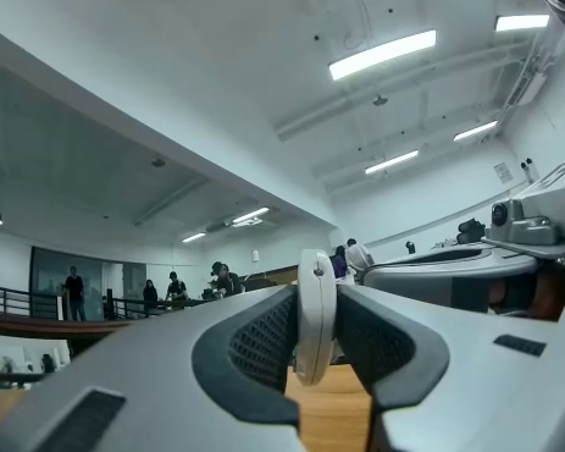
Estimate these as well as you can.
1. I'd like the distance from the camera to the surface at <291, 66>. [meters] Digits only.
2.23
2. How much distance lies between the surface at <187, 254> and the surface at <291, 66>, point to point (meters)? Digits only.
7.24
3. Which is farther from the spot the photo was taken from, the surface at <380, 191> or the surface at <158, 281>?
surface at <158, 281>
4. Need depth of the surface at <422, 214> from the camera. [meters] Digits only.
4.36
5. How far does the surface at <380, 191> sit from the surface at <388, 33> (meters)? Digits only.
4.15
